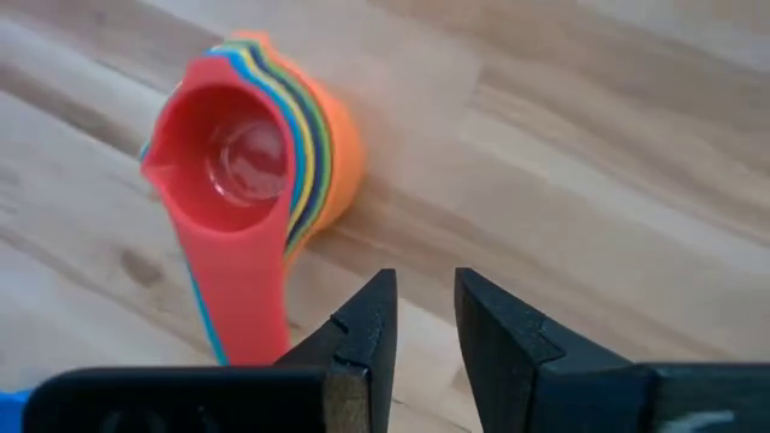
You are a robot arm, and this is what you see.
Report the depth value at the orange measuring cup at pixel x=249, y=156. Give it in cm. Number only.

16.7

